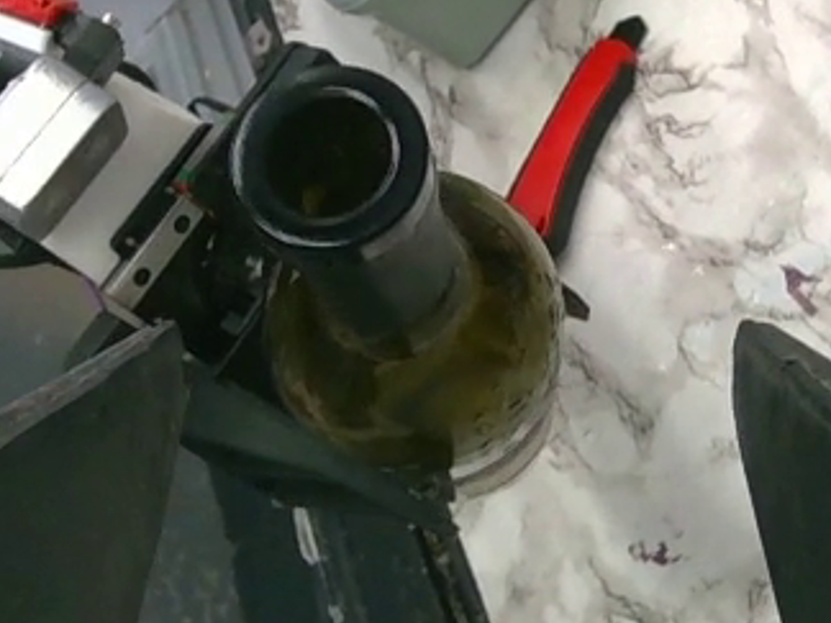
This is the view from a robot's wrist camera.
The bottle at column 416, row 296 lies roughly three centimetres from the fingertips.
